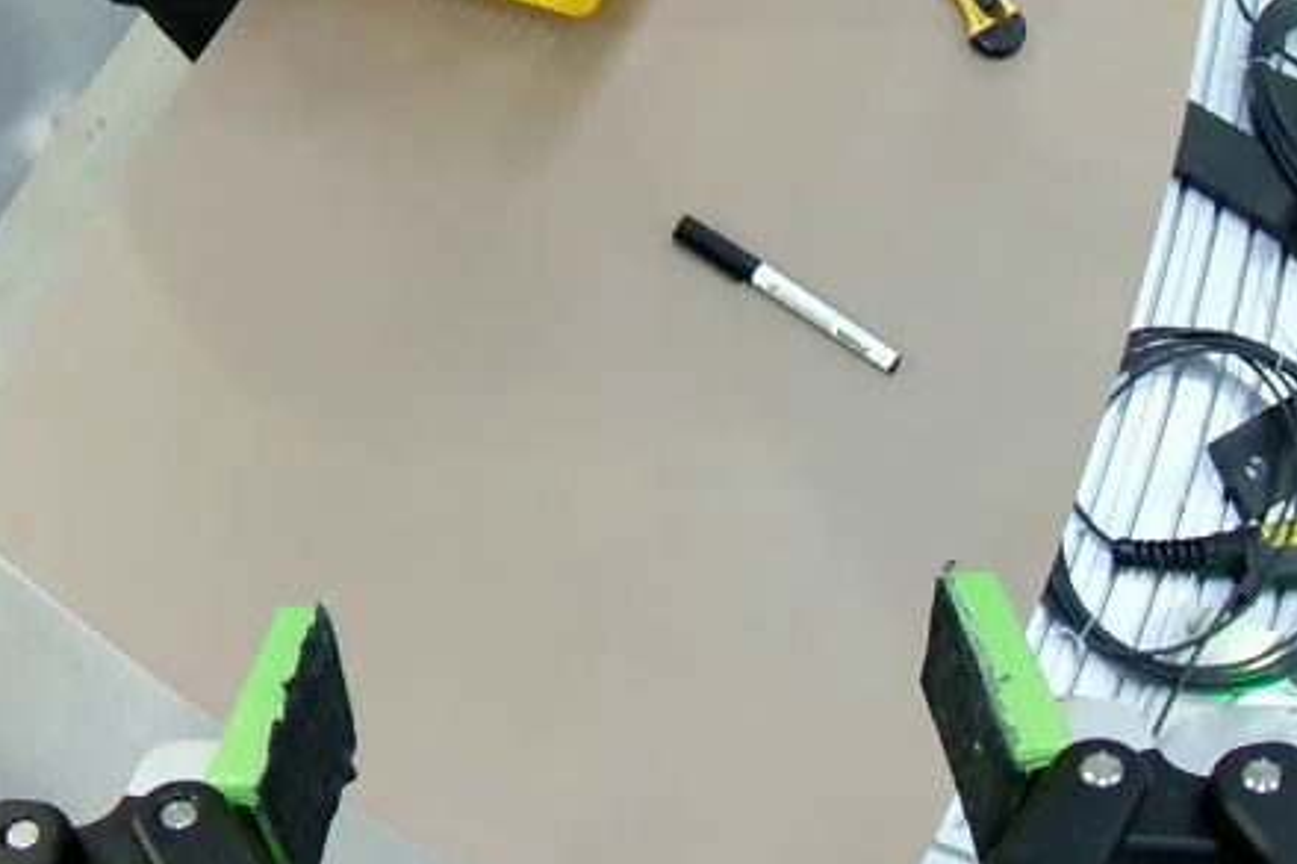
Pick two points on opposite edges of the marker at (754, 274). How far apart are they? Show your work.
True size ≈ 13.5 cm
Edges: (678, 224), (894, 368)
Size in pixels = √((894 - 678)² + (368 - 224)²) = 260 px
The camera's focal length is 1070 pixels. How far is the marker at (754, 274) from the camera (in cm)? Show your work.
Distance = focal length × true size / size in pixels = 1070 × 13.5 / 260 = 55.6 cm
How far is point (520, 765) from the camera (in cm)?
47.6
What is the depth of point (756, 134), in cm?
58.8
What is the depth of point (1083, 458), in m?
0.49
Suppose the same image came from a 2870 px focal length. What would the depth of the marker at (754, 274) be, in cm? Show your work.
Distance = focal length × true size / size in pixels = 2870 × 13.5 / 260 = 149.0 cm
